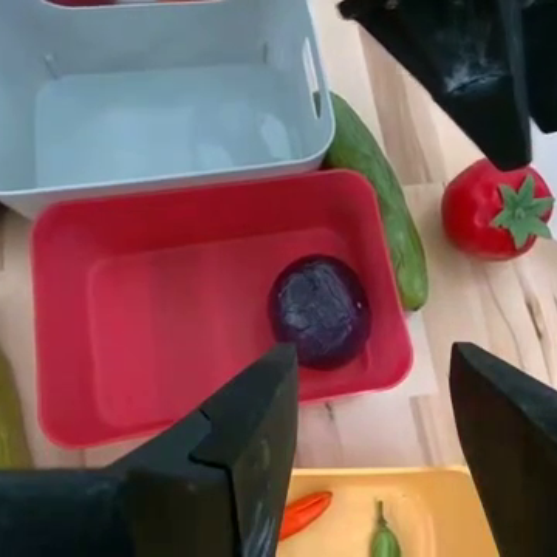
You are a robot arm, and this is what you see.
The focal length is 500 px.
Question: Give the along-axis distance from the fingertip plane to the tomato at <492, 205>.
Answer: Roughly 20.5 cm.

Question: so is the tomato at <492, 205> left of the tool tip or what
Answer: No.

